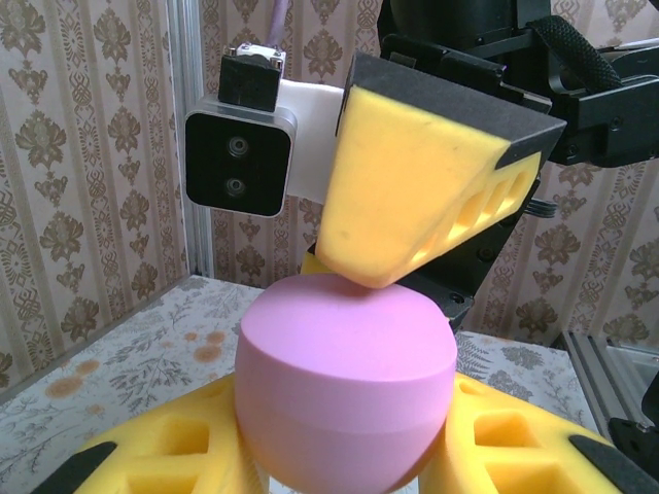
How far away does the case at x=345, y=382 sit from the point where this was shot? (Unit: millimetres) 56 mm
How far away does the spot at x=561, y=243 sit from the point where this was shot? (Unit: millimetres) 654 mm
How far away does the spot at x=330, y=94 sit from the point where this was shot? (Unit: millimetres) 160 mm
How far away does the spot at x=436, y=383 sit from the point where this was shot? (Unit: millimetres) 62 mm
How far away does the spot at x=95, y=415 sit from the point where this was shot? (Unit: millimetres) 474 mm
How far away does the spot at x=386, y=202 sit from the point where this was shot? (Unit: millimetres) 76 mm
